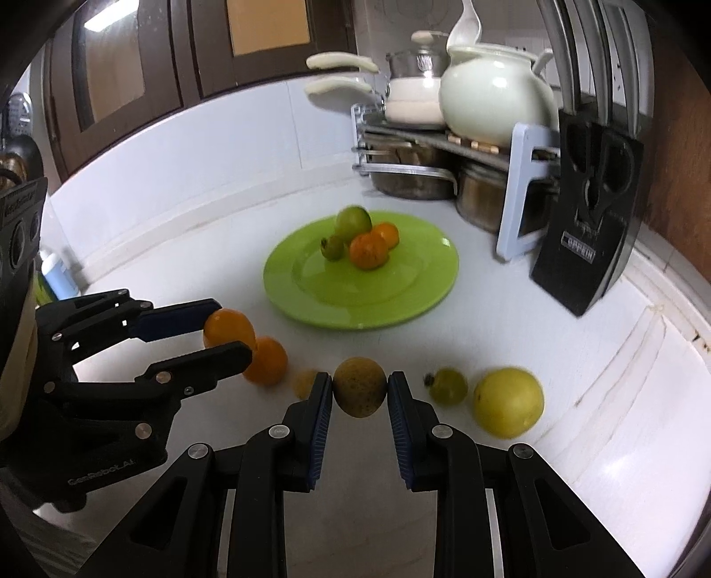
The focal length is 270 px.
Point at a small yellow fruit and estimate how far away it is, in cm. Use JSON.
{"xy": [359, 378], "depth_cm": 11.8}
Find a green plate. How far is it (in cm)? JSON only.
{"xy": [317, 291], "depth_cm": 29.0}
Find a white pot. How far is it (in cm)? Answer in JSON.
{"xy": [492, 87], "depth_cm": 19.4}
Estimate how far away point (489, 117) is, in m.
0.221
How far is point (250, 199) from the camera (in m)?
0.510
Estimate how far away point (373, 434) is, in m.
0.180
